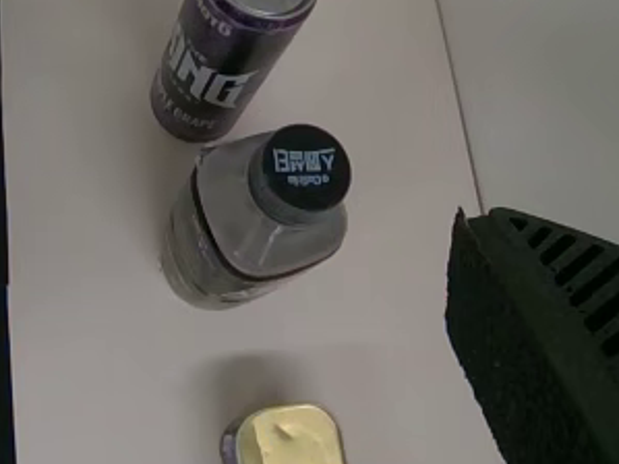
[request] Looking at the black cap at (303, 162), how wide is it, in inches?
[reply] Around 1.5 in.
